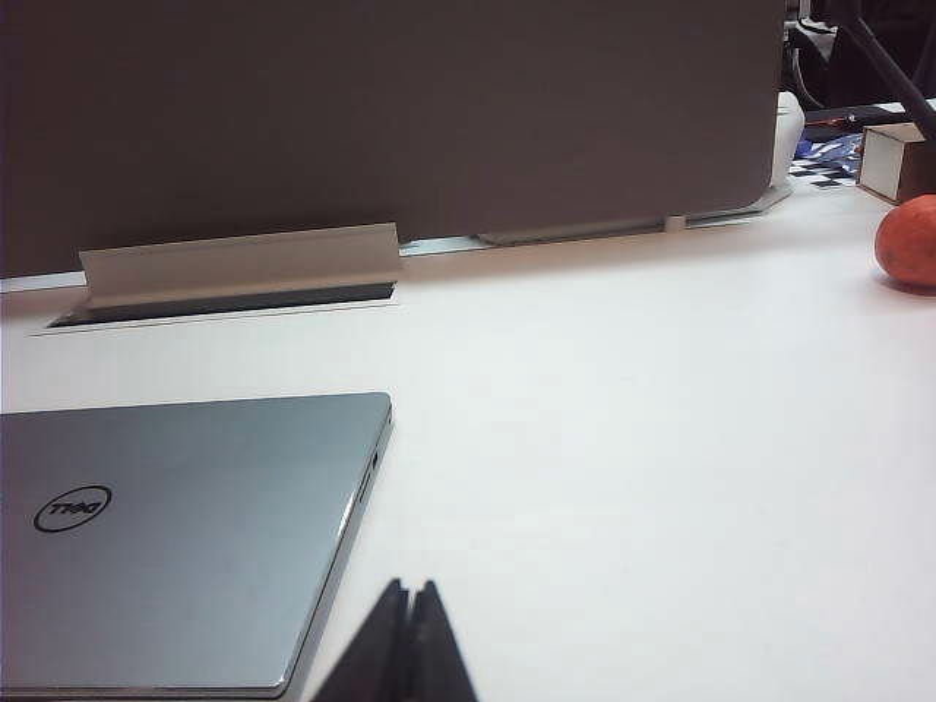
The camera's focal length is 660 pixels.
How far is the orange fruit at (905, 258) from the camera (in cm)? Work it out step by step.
Physical size ≈ 7.6 cm
Opposite edges: (905, 202), (905, 290)
Size in pixels = 290 - 202 = 88 px
Distance = focal length * physical size / size in pixels = 660 * 7.6 / 88 = 57.0 cm
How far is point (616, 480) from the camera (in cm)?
38.0
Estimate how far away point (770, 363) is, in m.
0.481
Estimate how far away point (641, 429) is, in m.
0.423
